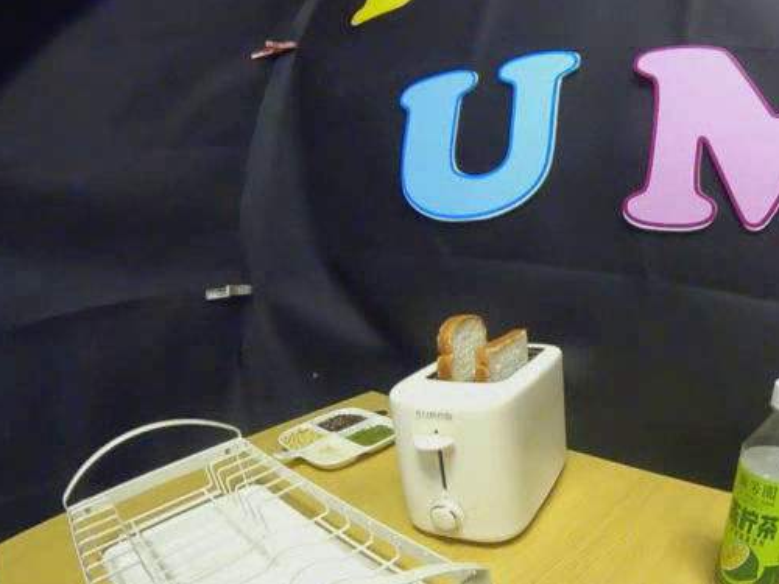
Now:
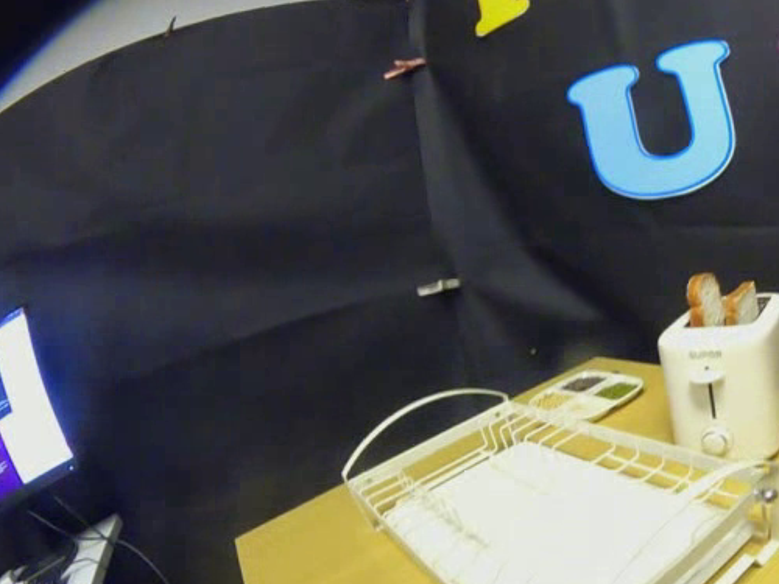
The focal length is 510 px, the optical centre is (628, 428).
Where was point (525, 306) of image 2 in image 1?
[312, 323]
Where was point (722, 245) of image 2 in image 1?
[514, 280]
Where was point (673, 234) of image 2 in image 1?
[465, 263]
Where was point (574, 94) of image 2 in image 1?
[407, 96]
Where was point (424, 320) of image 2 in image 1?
[209, 326]
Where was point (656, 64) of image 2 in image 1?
[499, 72]
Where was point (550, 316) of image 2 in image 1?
[334, 339]
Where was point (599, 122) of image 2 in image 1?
[420, 129]
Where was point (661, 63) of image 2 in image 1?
[504, 71]
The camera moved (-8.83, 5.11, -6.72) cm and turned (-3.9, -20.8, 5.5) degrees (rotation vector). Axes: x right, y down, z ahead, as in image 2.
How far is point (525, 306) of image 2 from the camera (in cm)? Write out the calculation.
Match in image 1: (312, 323)
Lens distortion: too large to triangulate
Estimated depth: about 105.8 cm
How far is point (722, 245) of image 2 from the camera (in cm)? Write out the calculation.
Match in image 1: (514, 280)
Lens distortion: too large to triangulate
Estimated depth: about 73.7 cm
